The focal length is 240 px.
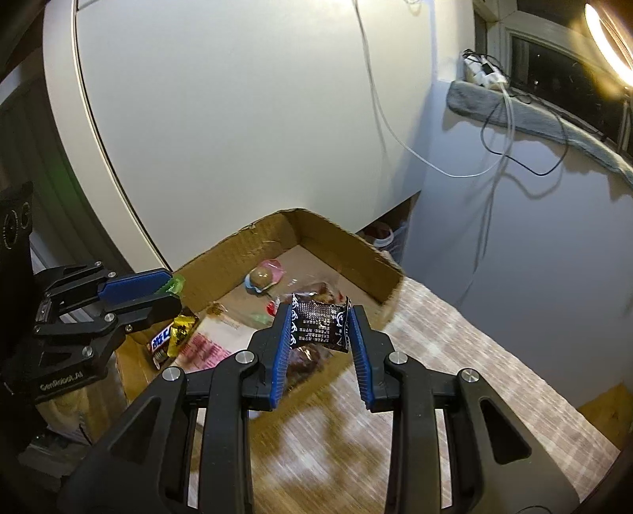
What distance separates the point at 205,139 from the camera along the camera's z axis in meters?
0.238

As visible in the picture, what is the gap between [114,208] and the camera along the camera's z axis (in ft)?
0.643

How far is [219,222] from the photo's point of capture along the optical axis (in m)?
0.310

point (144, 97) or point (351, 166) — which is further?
point (351, 166)

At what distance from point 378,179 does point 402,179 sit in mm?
97

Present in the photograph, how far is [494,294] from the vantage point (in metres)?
0.561

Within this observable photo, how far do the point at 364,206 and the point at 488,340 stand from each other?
0.369m

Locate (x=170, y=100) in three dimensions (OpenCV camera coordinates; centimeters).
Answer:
(-15.5, -15.8, 18.6)

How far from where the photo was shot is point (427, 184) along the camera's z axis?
2.020 ft

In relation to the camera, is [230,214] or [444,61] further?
[444,61]

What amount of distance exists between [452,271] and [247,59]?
2.434 feet

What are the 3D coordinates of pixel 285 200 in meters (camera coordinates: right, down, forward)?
(-0.050, -0.076, 0.366)

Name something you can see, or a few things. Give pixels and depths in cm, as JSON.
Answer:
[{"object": "yellow bar", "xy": [180, 330], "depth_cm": 20.2}, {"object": "black snack packet", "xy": [319, 325], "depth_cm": 11.8}]

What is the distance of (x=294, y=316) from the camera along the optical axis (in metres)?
0.116

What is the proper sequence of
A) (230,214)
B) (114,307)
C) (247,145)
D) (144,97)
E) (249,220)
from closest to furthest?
(114,307) < (144,97) < (247,145) < (230,214) < (249,220)

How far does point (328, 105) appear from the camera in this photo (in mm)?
317

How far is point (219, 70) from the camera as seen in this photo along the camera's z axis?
0.655 feet

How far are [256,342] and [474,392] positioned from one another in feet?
0.265
